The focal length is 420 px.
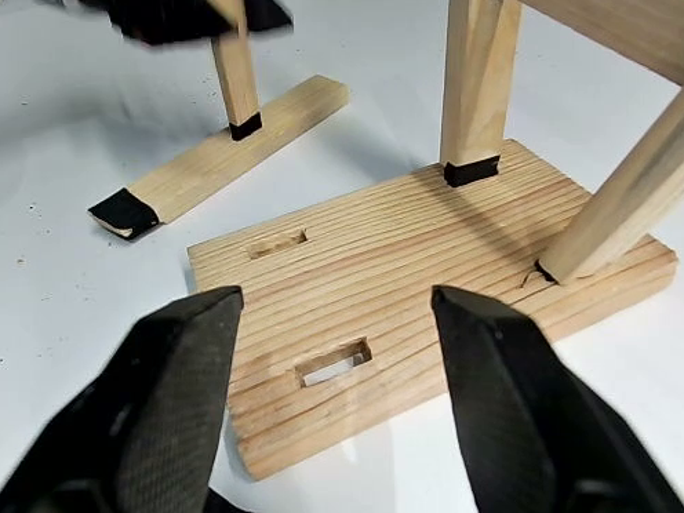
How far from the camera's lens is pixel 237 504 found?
17.3 cm

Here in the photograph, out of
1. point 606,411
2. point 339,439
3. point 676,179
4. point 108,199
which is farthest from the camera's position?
point 108,199

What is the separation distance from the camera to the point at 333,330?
19.9 centimetres

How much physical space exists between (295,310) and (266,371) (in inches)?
1.37

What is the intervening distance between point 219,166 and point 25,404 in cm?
19.2

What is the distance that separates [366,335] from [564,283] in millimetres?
101

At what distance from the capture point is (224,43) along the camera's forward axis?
0.968ft

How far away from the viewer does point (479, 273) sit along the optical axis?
0.212m

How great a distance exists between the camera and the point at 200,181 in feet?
1.022

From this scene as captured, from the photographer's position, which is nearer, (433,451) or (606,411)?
(606,411)

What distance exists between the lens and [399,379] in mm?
181

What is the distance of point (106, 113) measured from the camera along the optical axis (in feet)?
1.378

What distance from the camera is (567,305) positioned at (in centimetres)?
20.0

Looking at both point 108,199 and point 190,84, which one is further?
point 190,84

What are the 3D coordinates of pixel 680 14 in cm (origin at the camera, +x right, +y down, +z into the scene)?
(11.0, -7.9, 13.6)

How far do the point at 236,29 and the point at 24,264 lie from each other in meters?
0.208

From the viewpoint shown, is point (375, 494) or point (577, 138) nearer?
point (375, 494)

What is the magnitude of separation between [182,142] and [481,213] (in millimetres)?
266

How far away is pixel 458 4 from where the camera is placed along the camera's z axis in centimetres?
21.2

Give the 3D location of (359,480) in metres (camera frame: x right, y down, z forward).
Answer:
(0.007, 0.095, 0.173)

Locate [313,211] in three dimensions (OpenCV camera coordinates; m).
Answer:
(-0.018, -0.028, 0.264)

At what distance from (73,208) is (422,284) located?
27.2cm

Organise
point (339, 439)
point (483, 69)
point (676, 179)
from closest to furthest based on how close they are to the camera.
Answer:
1. point (676, 179)
2. point (339, 439)
3. point (483, 69)
